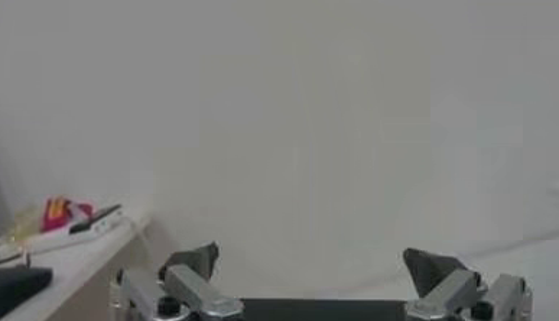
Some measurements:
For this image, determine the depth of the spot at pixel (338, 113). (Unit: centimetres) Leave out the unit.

65.3

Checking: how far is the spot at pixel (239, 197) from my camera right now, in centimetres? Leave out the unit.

69.6

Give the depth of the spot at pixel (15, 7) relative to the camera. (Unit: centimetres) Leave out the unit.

68.3

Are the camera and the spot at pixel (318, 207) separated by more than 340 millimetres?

Yes

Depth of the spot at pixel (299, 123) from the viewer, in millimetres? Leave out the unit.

663

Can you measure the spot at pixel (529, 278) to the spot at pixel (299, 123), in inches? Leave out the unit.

13.9

